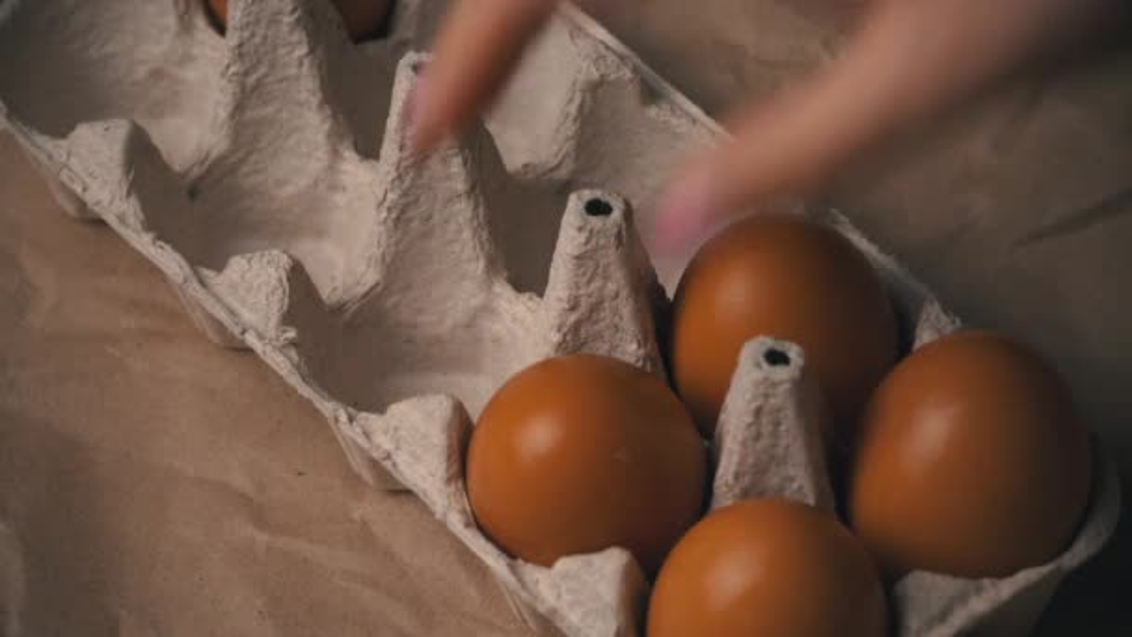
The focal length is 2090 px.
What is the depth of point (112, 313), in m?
0.505
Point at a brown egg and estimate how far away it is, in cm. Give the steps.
Location: (969, 460)
Opposite edges: (892, 576), (1037, 356)
Apparent size = √((1037 - 892)² + (576 - 356)²) = 263 px
Real size ≈ 4.9 cm
Depth = focal length × real size / apparent size = 2090 × 4.9 / 263 = 38.9 cm
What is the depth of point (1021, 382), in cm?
38.7
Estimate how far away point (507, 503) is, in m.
0.399
